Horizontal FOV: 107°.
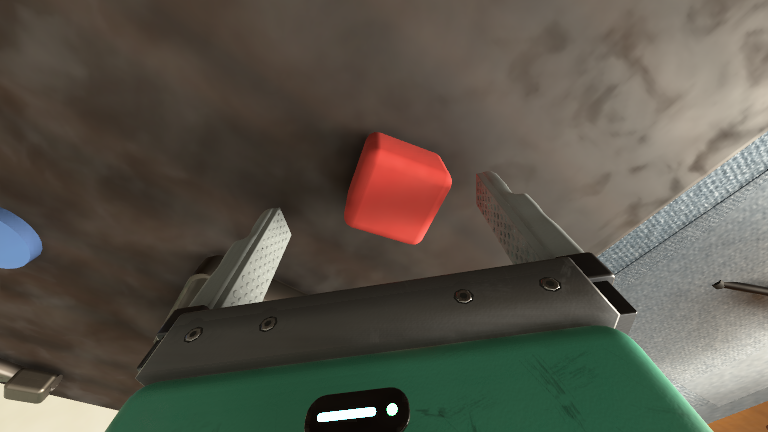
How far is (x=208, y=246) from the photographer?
19.7 cm

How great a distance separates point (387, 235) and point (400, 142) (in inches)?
1.96

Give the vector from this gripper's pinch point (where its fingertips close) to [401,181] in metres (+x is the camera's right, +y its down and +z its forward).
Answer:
(0.011, -0.010, -0.031)

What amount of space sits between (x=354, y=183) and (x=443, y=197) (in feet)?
0.146

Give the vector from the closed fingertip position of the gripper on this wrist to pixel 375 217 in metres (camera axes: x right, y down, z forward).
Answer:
(-0.001, 0.007, -0.021)

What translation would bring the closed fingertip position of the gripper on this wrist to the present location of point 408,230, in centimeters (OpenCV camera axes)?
(1.6, 1.3, -1.7)

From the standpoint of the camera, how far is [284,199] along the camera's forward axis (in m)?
0.179

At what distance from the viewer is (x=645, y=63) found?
14.4cm

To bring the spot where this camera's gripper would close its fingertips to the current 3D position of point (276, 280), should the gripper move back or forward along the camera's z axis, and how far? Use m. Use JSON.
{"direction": "forward", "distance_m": 0.046}

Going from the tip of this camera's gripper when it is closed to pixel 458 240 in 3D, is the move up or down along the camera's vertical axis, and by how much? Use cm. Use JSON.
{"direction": "down", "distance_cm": 2.3}

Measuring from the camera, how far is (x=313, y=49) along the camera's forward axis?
0.137 m

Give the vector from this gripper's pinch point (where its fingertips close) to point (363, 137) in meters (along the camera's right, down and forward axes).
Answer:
(-0.008, -0.038, -0.005)

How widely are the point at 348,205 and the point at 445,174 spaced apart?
0.050 m

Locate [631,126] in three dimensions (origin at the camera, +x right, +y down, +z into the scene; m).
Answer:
(0.140, -0.050, 0.161)

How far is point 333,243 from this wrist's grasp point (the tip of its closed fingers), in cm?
5.3

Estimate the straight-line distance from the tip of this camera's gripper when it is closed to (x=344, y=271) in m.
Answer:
0.072

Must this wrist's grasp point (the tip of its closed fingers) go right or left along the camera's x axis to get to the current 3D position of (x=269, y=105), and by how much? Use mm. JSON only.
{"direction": "left", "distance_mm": 57}

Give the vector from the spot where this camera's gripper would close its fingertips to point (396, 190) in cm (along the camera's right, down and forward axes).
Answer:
(0.9, -0.6, -2.9)

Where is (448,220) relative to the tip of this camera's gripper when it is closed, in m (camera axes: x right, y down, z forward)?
(0.046, 0.009, 0.026)

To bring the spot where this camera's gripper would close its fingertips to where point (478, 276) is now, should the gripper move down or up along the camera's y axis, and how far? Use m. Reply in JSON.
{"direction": "down", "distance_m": 0.022}
